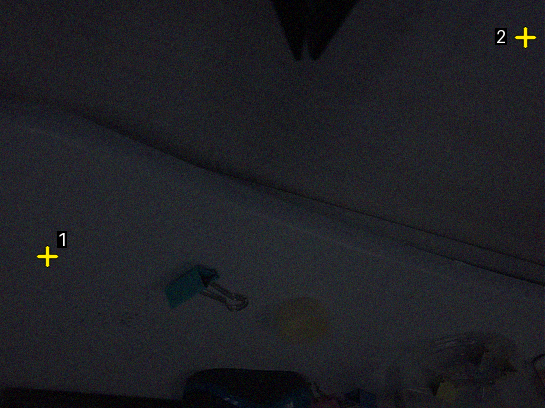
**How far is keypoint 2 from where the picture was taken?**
19.3 cm

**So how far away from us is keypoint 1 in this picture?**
19.3 cm

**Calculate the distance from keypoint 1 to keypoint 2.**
26.2 cm

